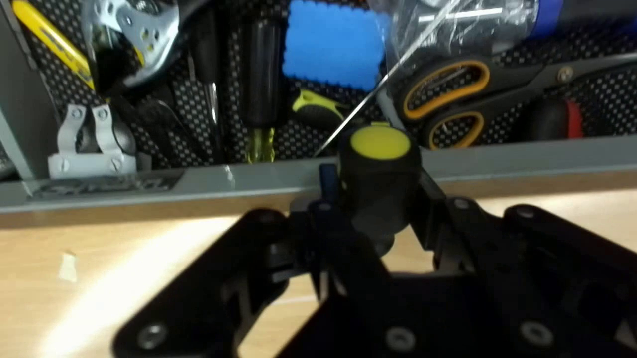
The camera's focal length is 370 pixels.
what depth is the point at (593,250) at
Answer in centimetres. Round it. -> 10
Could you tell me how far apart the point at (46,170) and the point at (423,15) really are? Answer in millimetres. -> 314
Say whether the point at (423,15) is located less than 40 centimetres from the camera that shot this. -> Yes.
